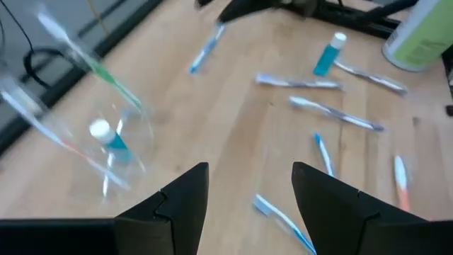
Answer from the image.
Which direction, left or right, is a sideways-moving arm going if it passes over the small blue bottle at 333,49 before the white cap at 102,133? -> left
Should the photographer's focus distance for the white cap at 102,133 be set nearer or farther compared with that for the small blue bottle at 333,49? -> nearer
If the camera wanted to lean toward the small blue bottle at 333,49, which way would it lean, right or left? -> right
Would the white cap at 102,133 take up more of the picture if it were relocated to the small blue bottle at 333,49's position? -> no
